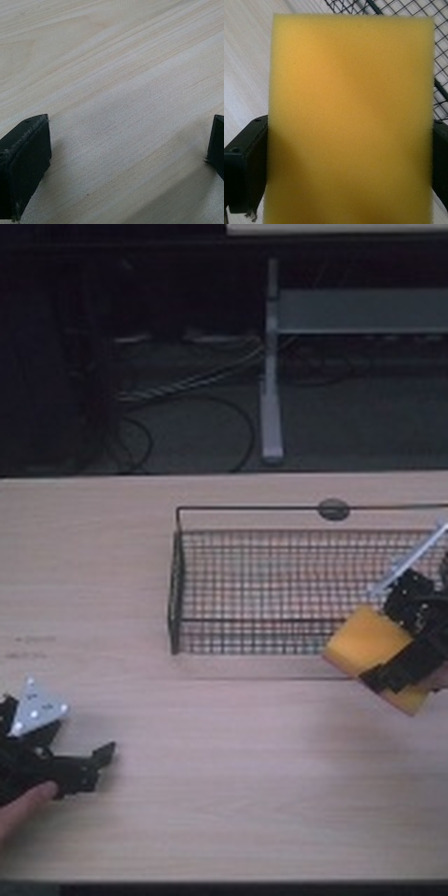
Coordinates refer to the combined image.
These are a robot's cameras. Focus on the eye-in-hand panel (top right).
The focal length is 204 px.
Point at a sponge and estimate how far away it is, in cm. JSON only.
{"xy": [351, 121], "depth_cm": 8.0}
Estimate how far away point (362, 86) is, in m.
0.080
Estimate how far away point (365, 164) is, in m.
0.080
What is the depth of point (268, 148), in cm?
8.2
